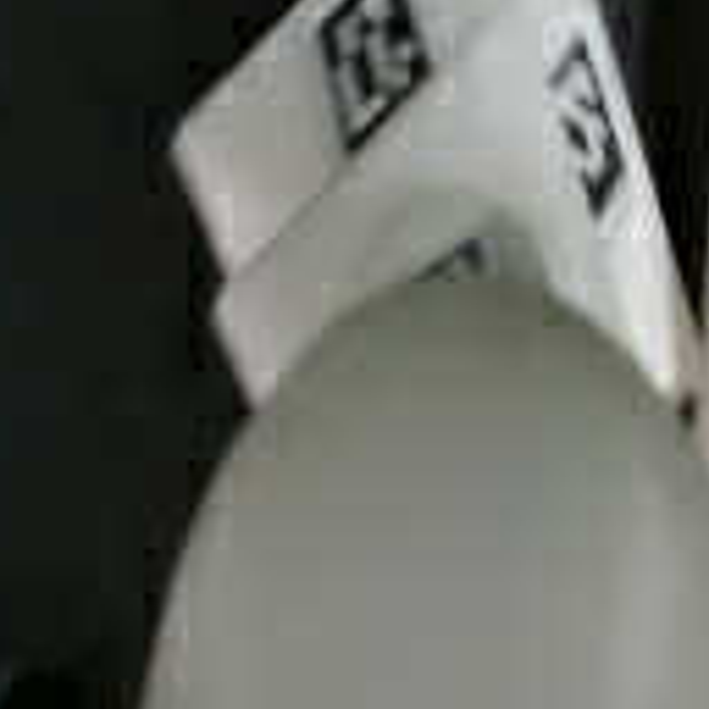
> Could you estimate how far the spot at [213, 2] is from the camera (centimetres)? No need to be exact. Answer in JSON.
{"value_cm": 20}
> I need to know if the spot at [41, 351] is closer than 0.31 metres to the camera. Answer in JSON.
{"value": true}
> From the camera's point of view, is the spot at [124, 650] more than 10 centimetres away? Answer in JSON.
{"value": true}
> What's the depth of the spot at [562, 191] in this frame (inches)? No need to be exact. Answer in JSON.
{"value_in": 6}
